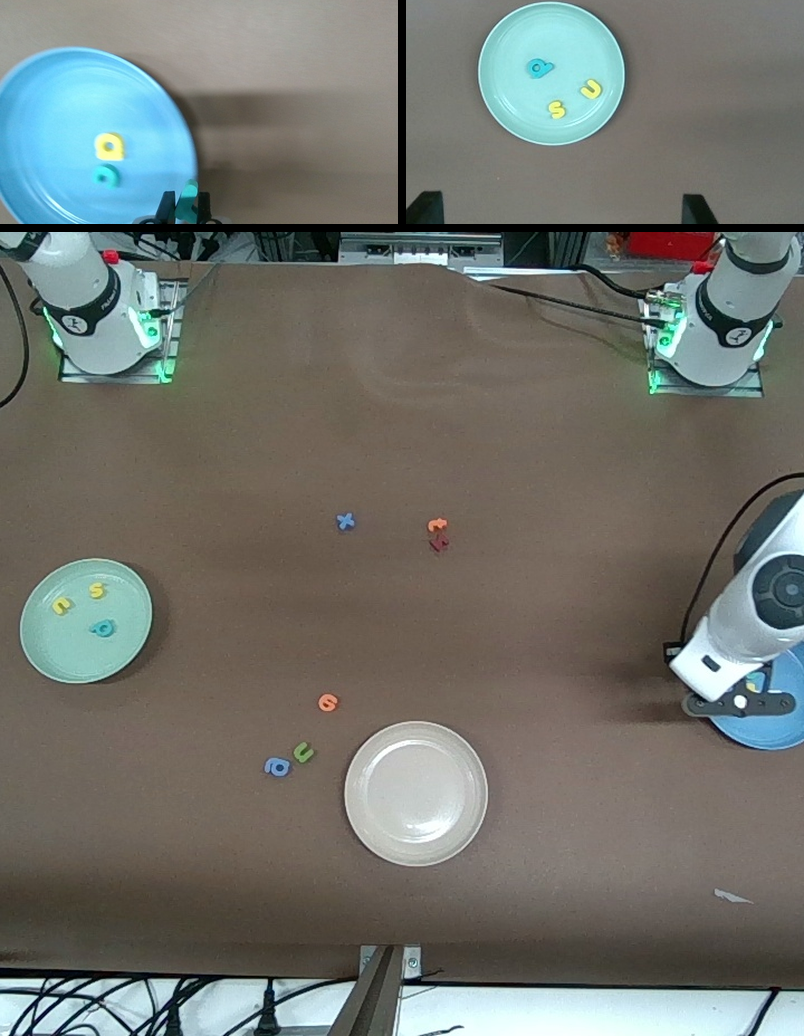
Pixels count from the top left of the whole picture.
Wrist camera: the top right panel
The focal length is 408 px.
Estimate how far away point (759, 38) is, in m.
0.563
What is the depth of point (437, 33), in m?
0.570
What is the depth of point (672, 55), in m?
0.569
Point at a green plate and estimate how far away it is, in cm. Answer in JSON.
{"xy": [507, 92], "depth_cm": 57.4}
